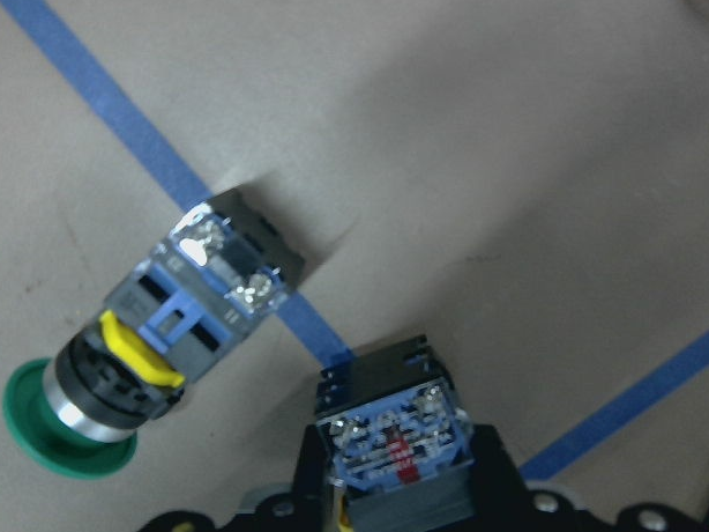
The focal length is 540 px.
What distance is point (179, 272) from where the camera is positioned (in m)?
0.121

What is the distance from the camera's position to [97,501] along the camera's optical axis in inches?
6.94

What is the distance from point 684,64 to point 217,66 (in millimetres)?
126

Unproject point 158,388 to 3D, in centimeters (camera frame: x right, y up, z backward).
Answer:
(-4.6, -2.8, -12.5)

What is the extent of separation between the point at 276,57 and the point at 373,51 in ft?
0.086

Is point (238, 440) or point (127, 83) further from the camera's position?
point (238, 440)

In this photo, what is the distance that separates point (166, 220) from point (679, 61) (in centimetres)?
14.8

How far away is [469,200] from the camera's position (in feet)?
0.502

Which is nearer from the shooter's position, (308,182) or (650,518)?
(650,518)

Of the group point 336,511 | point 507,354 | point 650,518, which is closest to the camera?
point 650,518

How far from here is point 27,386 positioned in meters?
0.142

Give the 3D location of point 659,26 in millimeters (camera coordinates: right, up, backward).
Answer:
(81, 64, -142)

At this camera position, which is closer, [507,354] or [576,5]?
[576,5]

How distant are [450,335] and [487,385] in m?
0.020

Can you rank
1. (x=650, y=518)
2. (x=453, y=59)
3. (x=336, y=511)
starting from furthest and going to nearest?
(x=453, y=59) > (x=336, y=511) > (x=650, y=518)

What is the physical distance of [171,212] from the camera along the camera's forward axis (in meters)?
0.154

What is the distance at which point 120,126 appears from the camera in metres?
0.148

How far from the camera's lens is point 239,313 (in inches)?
4.89

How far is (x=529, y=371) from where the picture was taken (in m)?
0.166

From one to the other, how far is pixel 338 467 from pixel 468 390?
5.2 centimetres

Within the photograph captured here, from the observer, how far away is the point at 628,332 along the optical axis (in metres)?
0.162

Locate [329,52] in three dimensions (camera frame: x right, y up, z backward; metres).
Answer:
(-0.007, 0.057, -0.144)

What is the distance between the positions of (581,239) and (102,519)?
177mm
